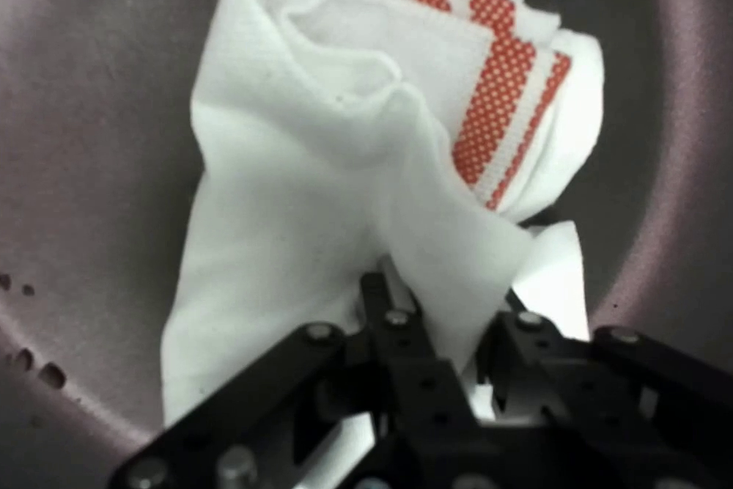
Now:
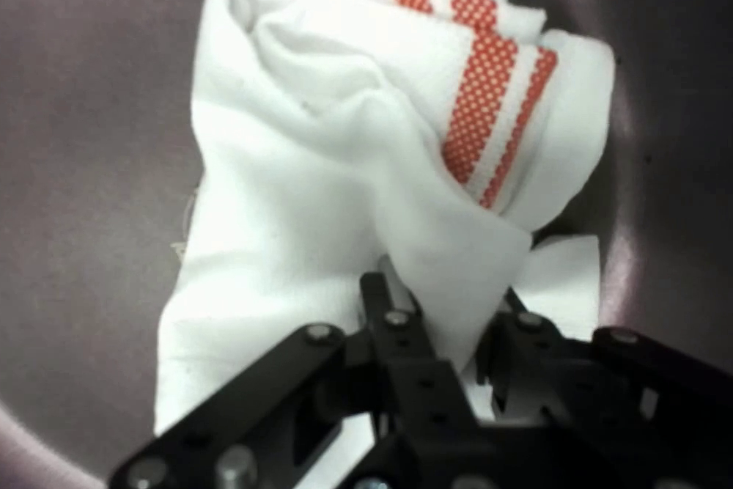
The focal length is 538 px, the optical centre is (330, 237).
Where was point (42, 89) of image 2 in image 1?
[128, 60]
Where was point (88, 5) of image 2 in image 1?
out of view
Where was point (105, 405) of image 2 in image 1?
hidden
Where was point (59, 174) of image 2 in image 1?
[172, 146]
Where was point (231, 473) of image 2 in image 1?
on the gripper
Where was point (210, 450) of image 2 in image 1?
on the gripper
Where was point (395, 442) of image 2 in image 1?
on the gripper
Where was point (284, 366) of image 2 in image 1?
on the gripper
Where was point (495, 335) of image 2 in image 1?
on the gripper
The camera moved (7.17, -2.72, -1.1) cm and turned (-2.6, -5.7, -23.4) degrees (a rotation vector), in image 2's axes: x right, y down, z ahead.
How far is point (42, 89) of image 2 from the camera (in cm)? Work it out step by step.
Match in image 1: (128, 60)
Lens distortion: small
Corrected for the turn = (128, 60) rotated by (2.6, 5.7, 23.4) degrees = (273, -17)
Disparity in x = 273 - 42 = 231 px
Pixels from centre = 273 - 330 = -57 px
Depth = (focal length * move right - pixels from centre * move ahead) / disparity = (538 * 7.17 - (-57) * (-1.1)) / 231 = (3857.46 - 62.7) / 231 = 3794.76 / 231 = 16.4 cm
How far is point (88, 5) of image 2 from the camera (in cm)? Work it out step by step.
Match in image 1: out of view, so can't triangulate
Depth by eye: about 15.7 cm
